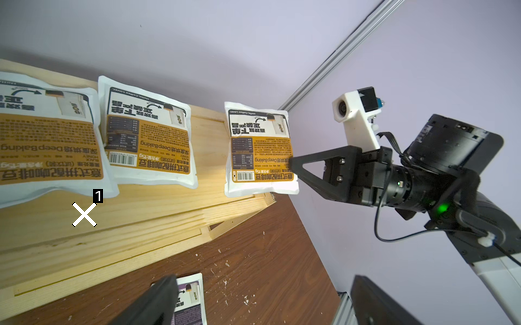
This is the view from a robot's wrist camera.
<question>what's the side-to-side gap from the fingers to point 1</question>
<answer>left: 5.7 in</answer>
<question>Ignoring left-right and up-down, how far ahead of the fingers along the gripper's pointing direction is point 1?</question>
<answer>2.3 in</answer>
